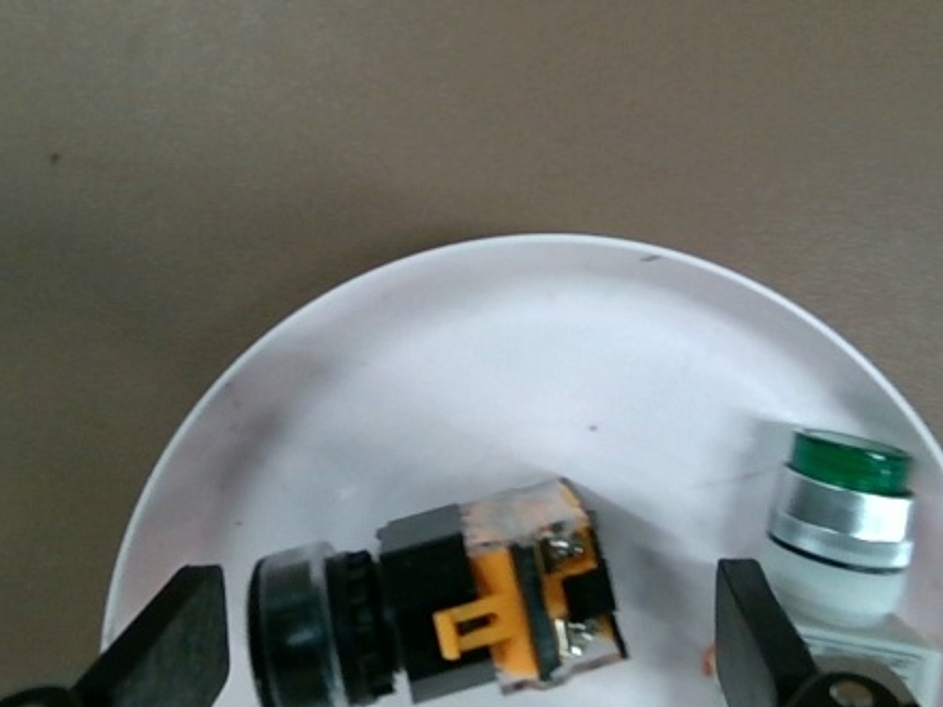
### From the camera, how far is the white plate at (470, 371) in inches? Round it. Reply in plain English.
Approximately 7 in.

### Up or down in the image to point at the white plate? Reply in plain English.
That's a move up.

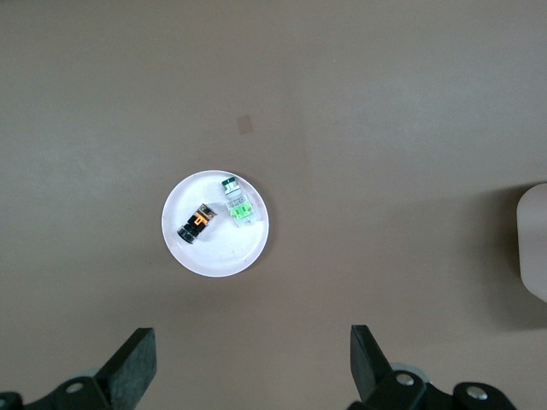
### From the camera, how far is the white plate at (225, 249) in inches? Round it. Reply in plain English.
Approximately 23 in.

